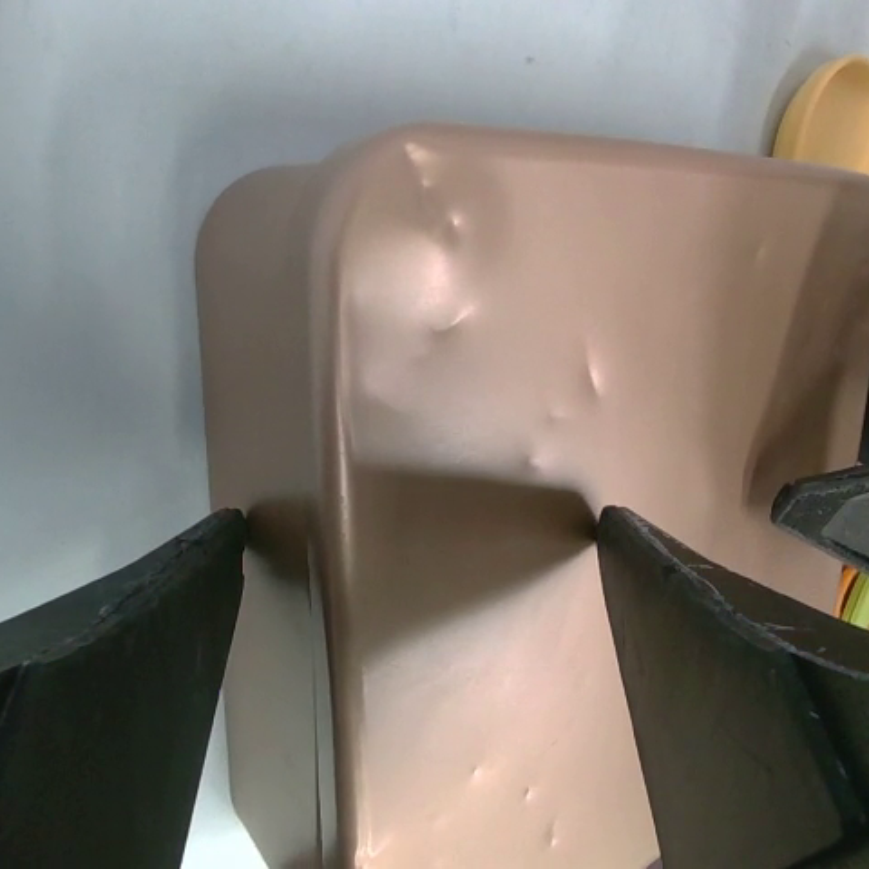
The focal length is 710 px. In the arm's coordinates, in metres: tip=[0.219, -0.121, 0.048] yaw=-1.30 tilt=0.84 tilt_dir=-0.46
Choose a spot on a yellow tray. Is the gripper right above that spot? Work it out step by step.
Yellow tray: at (855, 116)
Where the gripper would land: (420, 524)
Offset right in the image ≈ 0.243 m
Offset up in the image ≈ 0.102 m
Image right, in the arm's axes = (cos(yaw), sin(yaw)) = (cos(-1.30), sin(-1.30)) = (0.267, -0.964)
Image up, in the arm's axes = (-sin(yaw), cos(yaw)) = (0.964, 0.267)
Move = offset right × image right + offset up × image up = 0.243 × (0.267, -0.964) + 0.102 × (0.964, 0.267) = (0.163, -0.207) m
Goal = tip + move = (0.219, -0.121) + (0.163, -0.207) = (0.382, -0.328) m
Distance to move = √(0.163² + (-0.207)²) = 0.263 m
Lined up (within 0.02 m)? 0.263 ≥ 0.02, so no
